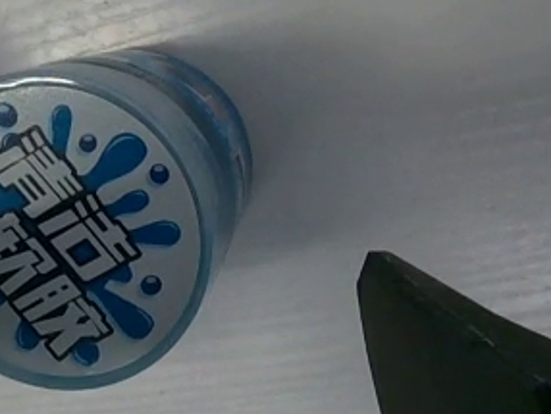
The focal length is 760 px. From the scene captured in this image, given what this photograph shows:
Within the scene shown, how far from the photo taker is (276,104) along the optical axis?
19.9 centimetres

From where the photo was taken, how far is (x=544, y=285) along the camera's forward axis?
0.20 metres

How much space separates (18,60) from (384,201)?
106mm

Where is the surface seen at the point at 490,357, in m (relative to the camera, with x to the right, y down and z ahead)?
(0.026, 0.018, 0.096)

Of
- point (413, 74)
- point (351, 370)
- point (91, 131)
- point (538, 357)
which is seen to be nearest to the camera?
point (538, 357)

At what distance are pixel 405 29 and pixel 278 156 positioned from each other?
45 millimetres

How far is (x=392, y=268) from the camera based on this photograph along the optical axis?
13.6 centimetres

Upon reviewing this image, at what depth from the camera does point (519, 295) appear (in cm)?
20.6

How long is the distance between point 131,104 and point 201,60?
0.219 ft

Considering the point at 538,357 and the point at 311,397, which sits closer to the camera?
the point at 538,357

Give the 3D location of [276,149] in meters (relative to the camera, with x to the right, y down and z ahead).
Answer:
(0.000, -0.015, 0.201)

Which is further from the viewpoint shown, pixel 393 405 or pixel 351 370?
pixel 351 370

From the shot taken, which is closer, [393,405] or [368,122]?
[393,405]

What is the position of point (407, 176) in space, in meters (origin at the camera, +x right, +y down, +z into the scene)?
(0.033, -0.008, 0.201)

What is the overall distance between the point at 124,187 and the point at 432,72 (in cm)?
9.4

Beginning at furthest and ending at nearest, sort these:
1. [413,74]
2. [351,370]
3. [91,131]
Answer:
[351,370], [413,74], [91,131]

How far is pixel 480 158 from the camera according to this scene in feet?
0.65

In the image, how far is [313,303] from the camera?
0.694 feet

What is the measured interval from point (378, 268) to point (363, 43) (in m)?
0.07

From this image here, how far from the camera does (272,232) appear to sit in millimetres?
207

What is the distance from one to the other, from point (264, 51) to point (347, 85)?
0.02 metres

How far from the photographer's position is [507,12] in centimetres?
18.9

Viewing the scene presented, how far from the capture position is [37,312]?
14.2 cm
